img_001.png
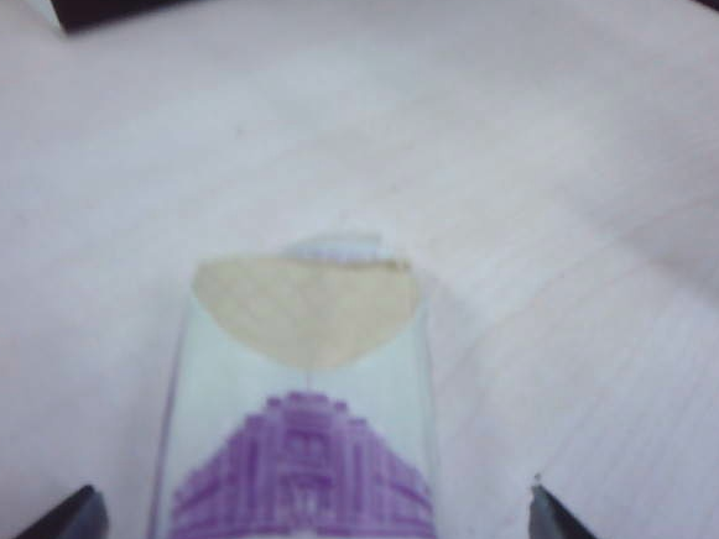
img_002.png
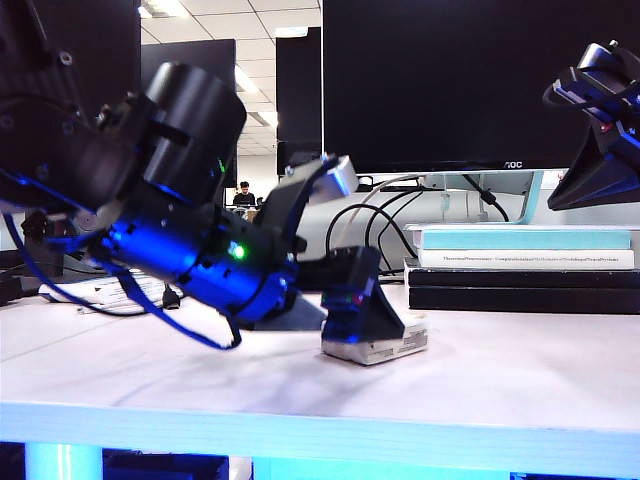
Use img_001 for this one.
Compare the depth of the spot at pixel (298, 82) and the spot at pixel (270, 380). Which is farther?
The spot at pixel (298, 82) is farther.
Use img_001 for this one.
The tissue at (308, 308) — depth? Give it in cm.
It's about 11.8 centimetres away.
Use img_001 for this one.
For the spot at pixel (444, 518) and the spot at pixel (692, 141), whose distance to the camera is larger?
The spot at pixel (692, 141) is further away.
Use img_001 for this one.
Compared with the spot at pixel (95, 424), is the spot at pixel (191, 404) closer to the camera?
Yes
